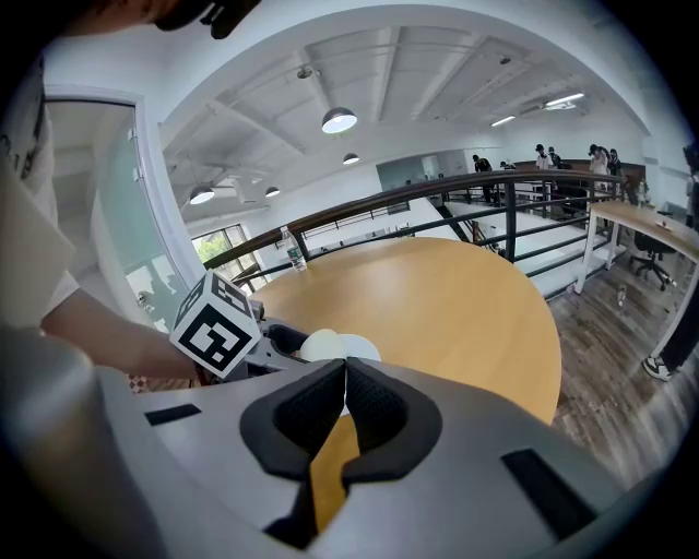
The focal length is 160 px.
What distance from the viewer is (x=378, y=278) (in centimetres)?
48.9

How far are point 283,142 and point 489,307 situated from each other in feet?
18.415

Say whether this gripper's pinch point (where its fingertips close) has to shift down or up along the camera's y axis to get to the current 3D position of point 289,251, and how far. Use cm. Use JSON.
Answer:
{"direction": "up", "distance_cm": 16.4}

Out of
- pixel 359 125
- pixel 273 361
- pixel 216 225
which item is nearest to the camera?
pixel 273 361

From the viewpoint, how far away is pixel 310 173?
537.6 cm

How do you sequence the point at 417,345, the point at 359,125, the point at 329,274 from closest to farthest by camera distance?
the point at 417,345 < the point at 329,274 < the point at 359,125

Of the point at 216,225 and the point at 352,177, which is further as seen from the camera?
the point at 352,177

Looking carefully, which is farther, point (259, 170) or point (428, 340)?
point (259, 170)

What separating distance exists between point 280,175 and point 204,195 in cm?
375.1

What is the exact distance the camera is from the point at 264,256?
5.704m

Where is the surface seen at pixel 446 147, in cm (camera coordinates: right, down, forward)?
(360.6, -475.4, 476.8)

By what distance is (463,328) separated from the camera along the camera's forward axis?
24.1cm

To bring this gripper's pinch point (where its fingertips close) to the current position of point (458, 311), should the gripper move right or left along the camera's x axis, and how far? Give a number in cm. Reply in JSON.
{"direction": "right", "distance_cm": 21.2}

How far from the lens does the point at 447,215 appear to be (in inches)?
201.65

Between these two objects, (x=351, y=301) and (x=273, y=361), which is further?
(x=351, y=301)

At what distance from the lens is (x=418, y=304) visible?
33.5 centimetres

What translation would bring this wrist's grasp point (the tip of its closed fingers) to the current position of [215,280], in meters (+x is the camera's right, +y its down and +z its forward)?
(-0.132, -0.047, 0.036)

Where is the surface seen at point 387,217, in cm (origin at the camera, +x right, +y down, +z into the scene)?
(130.2, -198.8, 554.4)

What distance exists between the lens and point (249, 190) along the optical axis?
356.6cm

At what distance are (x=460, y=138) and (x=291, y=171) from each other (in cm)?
658.1

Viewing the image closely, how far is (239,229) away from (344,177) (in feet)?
14.303

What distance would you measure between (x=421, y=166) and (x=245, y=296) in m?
7.028

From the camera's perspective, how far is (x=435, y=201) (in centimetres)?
576.0

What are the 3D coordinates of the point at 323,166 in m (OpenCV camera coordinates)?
(-0.942, -3.883, 5.281)

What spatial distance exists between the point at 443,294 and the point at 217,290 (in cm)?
39.2

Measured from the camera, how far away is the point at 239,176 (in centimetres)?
322.6

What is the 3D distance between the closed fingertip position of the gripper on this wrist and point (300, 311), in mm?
375
